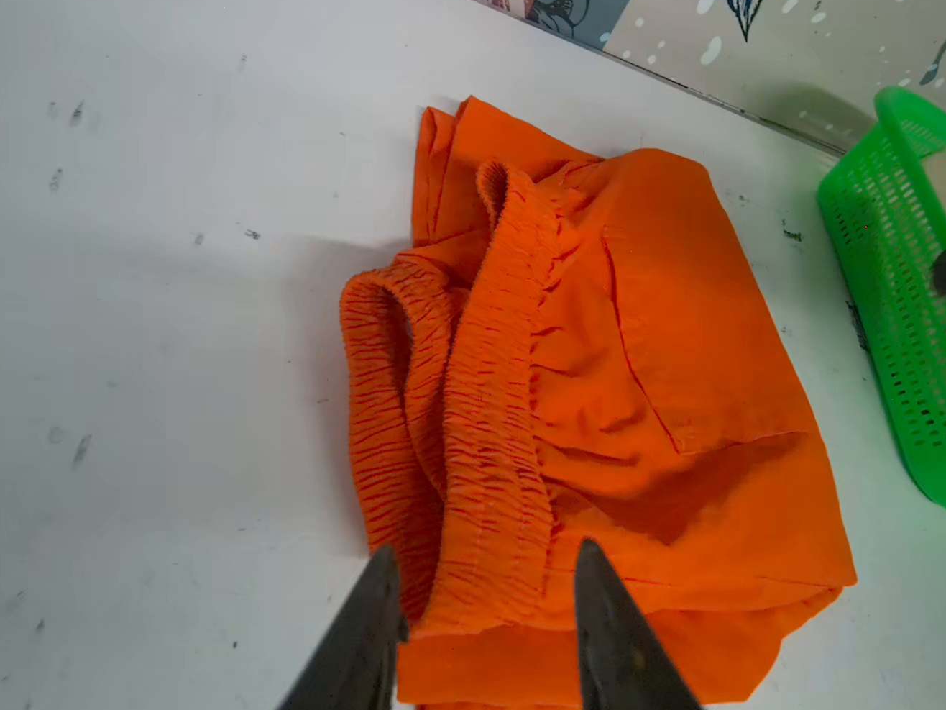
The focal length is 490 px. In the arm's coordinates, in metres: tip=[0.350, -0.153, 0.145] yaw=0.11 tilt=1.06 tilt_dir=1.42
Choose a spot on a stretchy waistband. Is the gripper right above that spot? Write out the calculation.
Stretchy waistband: at (493, 386)
Where the gripper would land: (347, 581)
Gap right in the picture ≈ 0.051 m
Gap up in the picture ≈ 0.074 m
Picture right, in the arm's axes = (cos(yaw), sin(yaw)) = (cos(0.11), sin(0.11)) = (0.994, 0.110)
Picture up, in the arm's axes = (-sin(yaw), cos(yaw)) = (-0.110, 0.994)
Move = gap right × picture right + gap up × picture up = 0.051 × (0.994, 0.110) + 0.074 × (-0.110, 0.994) = (0.043, 0.079) m
New position = tip + move = (0.350, -0.153) + (0.043, 0.079) = (0.393, -0.074) m
Distance to move = √(0.043² + 0.079²) = 0.090 m
Lined up (within 0.02 m)? 0.090 ≥ 0.02, so no
